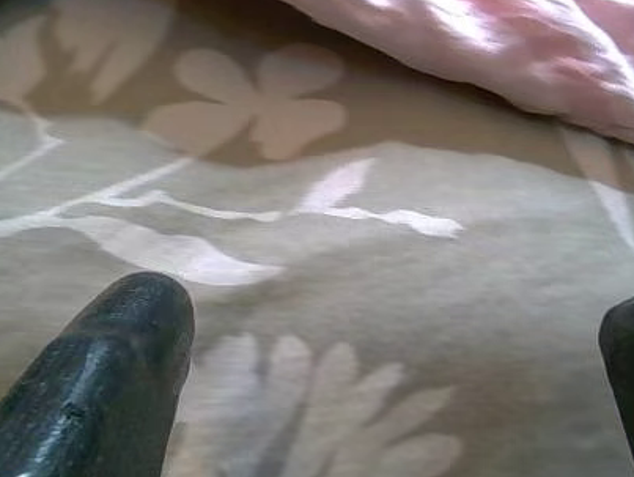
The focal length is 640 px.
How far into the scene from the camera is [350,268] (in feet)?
0.498

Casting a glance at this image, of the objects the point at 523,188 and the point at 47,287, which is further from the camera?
the point at 523,188

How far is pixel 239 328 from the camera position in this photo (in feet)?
0.478

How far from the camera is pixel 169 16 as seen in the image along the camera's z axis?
0.178m

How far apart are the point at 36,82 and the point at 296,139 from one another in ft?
0.209

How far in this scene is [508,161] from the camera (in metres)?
0.168

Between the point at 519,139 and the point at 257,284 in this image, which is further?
the point at 519,139

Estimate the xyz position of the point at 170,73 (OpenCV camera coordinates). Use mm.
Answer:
(-38, -42, 170)

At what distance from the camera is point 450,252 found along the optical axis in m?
0.155

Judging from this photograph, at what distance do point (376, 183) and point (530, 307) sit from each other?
0.049 meters

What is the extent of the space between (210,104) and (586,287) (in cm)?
10.7

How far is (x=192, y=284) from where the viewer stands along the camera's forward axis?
0.146 m

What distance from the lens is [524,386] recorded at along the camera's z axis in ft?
0.494

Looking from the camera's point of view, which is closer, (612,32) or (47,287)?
(47,287)

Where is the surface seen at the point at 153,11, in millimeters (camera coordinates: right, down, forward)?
(-44, -61, 178)

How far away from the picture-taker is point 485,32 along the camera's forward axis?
0.163 metres

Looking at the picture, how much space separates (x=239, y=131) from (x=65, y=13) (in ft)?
0.179

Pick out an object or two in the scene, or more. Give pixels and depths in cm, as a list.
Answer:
- floral sheet (320, 314): 14.8 cm
